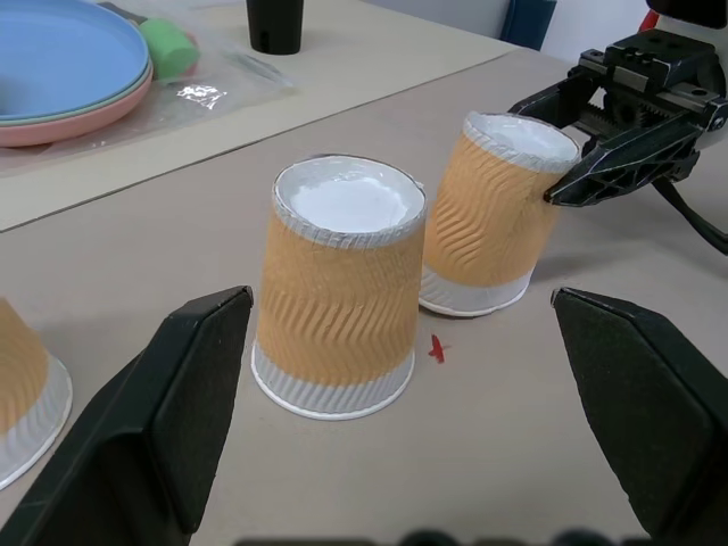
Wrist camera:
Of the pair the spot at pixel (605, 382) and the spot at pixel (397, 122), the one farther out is the spot at pixel (397, 122).
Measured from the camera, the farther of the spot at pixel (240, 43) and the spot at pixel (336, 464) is the spot at pixel (240, 43).
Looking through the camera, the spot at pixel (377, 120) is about 16.6 inches away.
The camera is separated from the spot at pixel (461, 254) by 8.6 inches.
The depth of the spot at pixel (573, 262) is 11.1 inches.
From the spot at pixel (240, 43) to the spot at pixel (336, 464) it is 21.1 inches.
